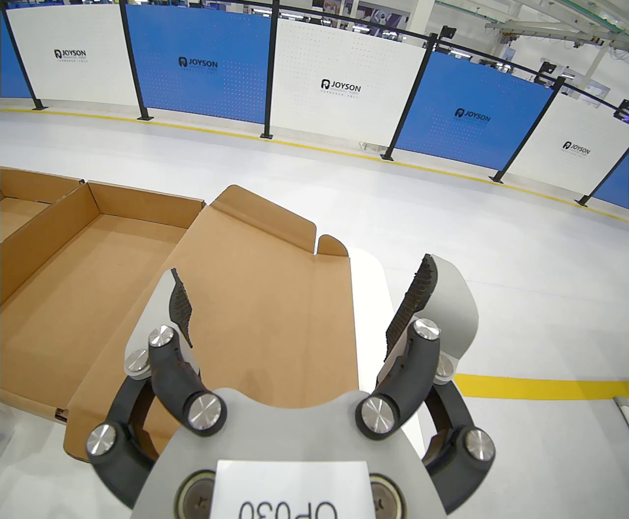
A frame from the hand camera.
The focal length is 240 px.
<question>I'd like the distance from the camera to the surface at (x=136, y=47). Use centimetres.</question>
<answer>216.0 centimetres</answer>
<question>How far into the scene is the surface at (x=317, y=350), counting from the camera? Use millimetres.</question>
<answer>296 millimetres</answer>
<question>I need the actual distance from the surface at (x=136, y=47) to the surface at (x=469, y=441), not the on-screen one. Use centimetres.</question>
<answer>337.7 centimetres</answer>
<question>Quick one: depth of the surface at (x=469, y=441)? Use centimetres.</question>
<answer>6.3 centimetres</answer>
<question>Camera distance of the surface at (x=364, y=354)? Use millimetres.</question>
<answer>306 millimetres</answer>
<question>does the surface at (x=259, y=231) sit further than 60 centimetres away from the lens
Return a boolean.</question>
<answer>false</answer>
